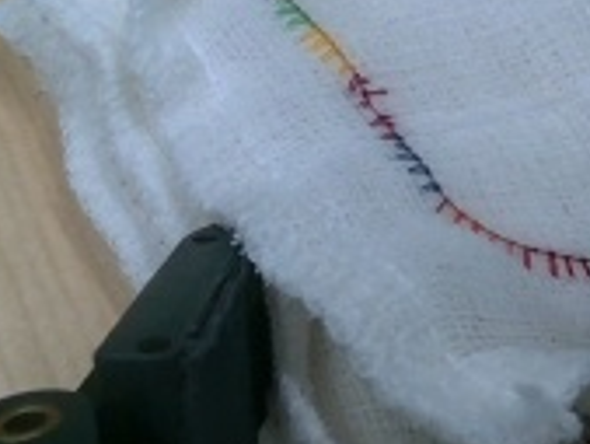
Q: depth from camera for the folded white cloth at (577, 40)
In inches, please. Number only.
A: 4.1
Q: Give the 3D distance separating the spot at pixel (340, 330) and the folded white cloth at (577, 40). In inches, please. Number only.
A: 2.2
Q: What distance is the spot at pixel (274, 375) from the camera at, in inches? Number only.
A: 3.6
